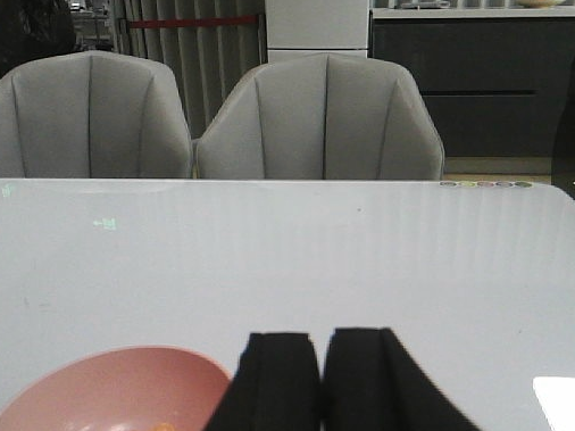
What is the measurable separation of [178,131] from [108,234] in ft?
1.478

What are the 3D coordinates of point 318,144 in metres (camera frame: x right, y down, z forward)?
(0.066, -0.148, 1.175)

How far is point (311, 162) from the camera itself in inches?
46.31

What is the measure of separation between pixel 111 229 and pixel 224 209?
0.148 meters

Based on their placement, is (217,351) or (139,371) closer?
(139,371)

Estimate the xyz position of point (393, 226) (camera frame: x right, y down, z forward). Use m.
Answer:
(0.134, 0.014, 0.702)

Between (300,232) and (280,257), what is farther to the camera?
(300,232)

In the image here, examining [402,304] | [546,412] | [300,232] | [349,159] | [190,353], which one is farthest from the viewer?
[349,159]

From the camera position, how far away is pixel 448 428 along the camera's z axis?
7.8 centimetres

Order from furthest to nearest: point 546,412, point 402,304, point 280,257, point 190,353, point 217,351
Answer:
point 280,257 → point 402,304 → point 217,351 → point 546,412 → point 190,353

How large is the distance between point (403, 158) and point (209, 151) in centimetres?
37.5

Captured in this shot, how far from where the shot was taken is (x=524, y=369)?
43.1 centimetres

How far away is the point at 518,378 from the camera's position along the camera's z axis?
42.1cm

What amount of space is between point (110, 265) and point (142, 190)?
256 millimetres

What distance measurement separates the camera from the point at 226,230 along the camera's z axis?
2.322 ft

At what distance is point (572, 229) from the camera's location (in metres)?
0.684

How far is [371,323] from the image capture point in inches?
19.58

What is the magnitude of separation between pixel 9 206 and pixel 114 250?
0.248 metres

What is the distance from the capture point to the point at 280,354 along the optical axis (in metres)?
0.106

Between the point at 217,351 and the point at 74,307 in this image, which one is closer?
the point at 217,351

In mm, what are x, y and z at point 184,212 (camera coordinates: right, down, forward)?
(-141, -5, 772)

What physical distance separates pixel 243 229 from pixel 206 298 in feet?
0.582

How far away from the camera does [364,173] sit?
1.137 meters
